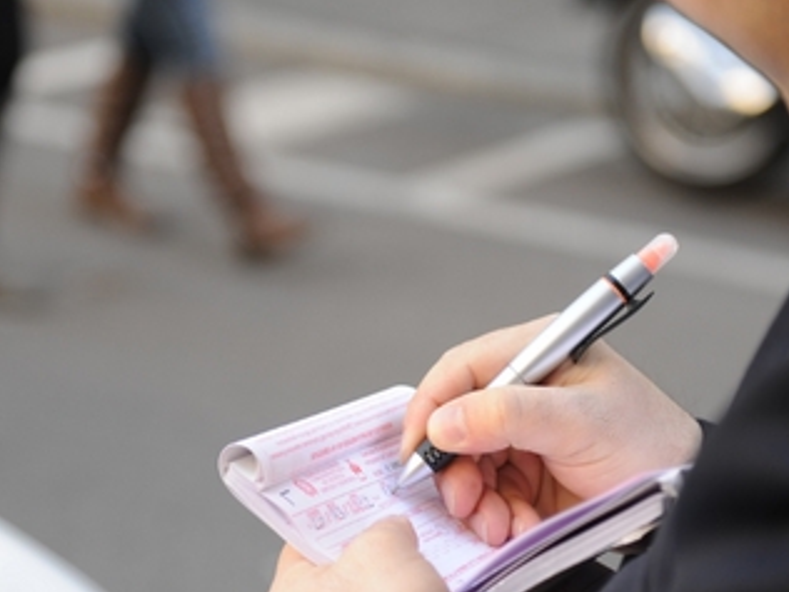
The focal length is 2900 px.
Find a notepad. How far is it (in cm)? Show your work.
Position in the image: (358, 493)
Edge pixels: (218, 458), (642, 538)
Apparent size = √((642 - 218)² + (538 - 458)²) = 431 px
Real size ≈ 20.1 cm
Distance = focal length · real size / apparent size = 2900 · 20.1 / 431 = 135.2 cm
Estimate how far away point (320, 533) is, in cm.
134.4
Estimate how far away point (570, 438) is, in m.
1.36
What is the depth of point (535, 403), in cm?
134.6
